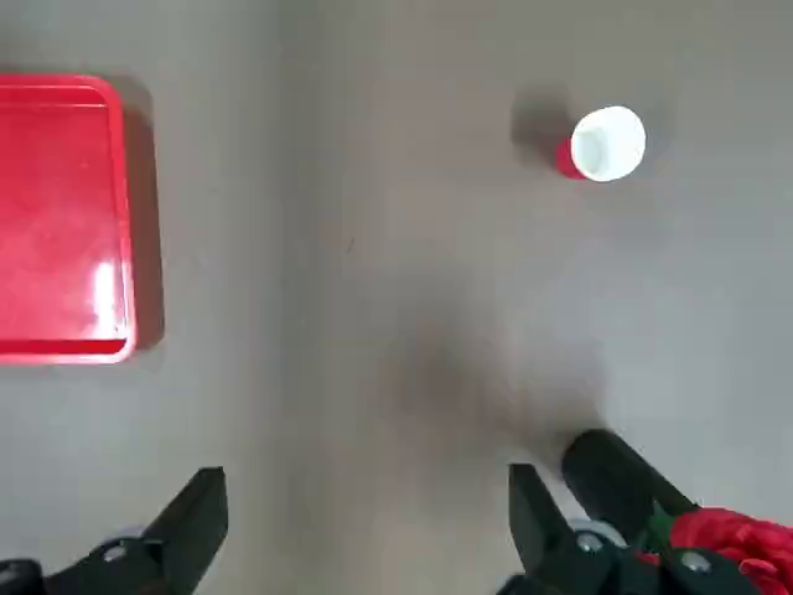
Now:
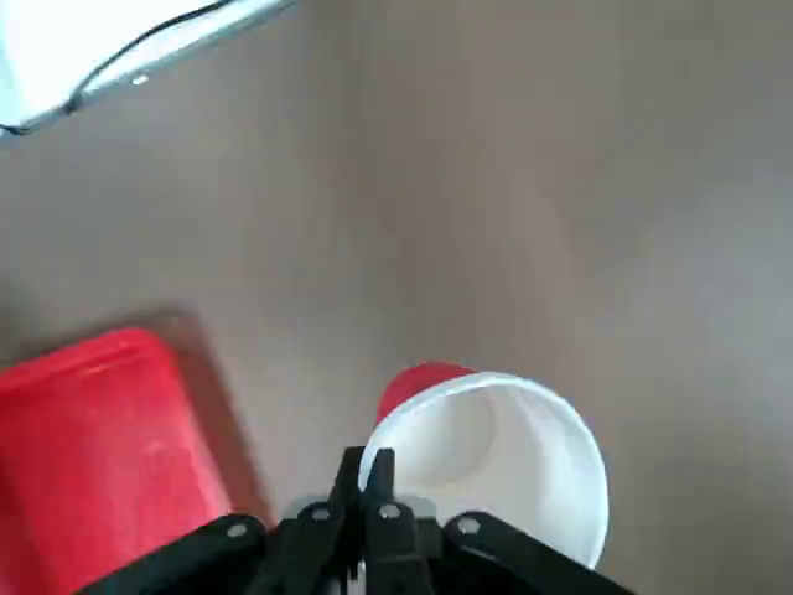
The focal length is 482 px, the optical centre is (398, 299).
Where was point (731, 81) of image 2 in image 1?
[511, 70]
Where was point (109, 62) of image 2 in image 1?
out of view
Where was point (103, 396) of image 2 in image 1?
[48, 125]
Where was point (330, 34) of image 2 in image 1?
out of view
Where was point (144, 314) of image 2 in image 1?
[103, 76]
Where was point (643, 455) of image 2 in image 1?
[404, 271]
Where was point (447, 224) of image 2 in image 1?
[334, 92]
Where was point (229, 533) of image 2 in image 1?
on the gripper
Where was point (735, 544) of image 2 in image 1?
[437, 338]
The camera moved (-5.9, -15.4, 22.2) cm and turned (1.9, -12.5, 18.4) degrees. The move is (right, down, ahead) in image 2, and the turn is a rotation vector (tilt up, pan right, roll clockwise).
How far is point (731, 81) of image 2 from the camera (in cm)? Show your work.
Same point in image 1: (511, 70)
Lens distortion: small
With the camera's turn undone = (511, 70) rotated by (-1.9, 12.5, -18.4) degrees = (543, 34)
Disparity in x = 543 - 731 = -188 px
Pixels from centre = 543 - 398 = 145 px
Depth = (focal length × move right - pixels from centre × move ahead) / disparity = (482 × (-5.9) - 145 × 22.2) / (-188) = (-2843.8 - 3219) / (-188) = -6062.8 / (-188) = 32.2 cm
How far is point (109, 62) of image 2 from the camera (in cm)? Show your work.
Same point in image 1: out of view, so can't triangulate
Depth ≈ 39.4 cm
